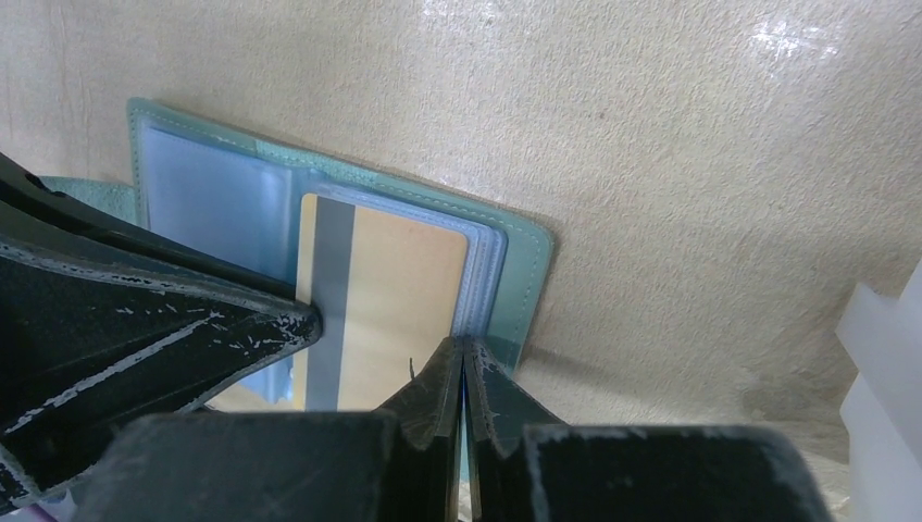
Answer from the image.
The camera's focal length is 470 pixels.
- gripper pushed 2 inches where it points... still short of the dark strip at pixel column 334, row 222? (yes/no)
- no
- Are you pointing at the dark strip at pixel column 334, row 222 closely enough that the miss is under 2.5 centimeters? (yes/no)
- no
